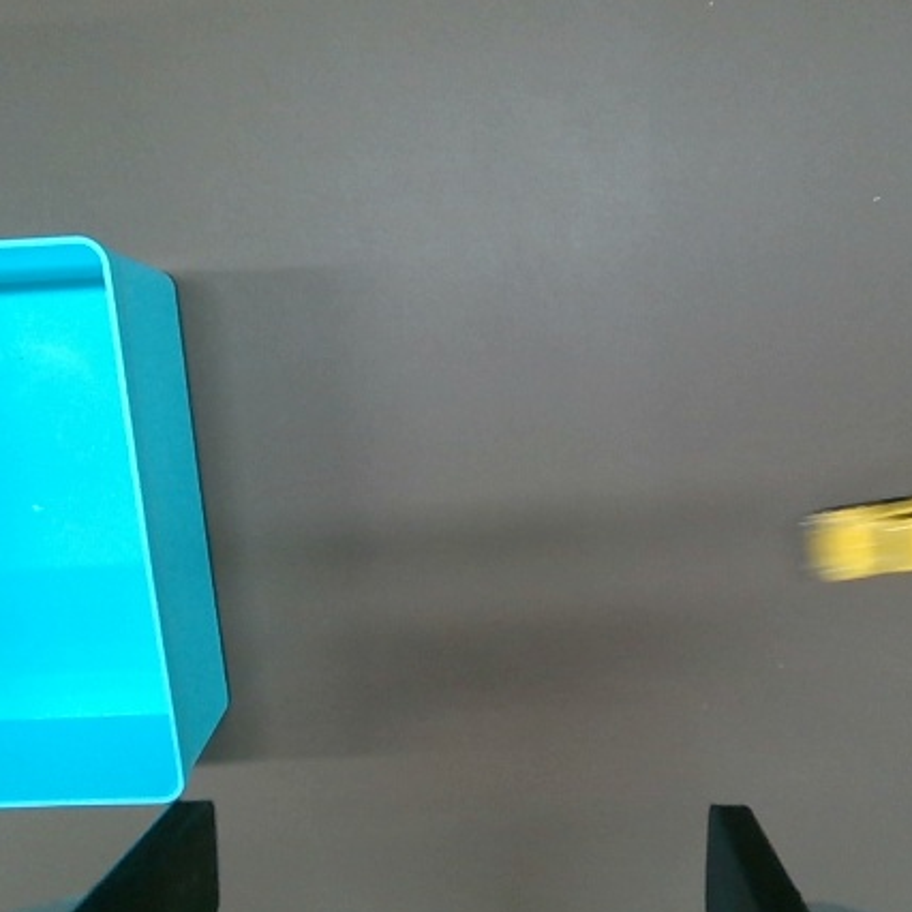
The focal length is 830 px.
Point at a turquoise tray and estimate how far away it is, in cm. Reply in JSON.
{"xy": [191, 538], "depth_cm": 52.5}
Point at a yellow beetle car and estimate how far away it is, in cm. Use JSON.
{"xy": [906, 534], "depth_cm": 53.8}
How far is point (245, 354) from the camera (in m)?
0.534
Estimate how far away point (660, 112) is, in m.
0.502
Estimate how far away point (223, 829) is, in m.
0.599
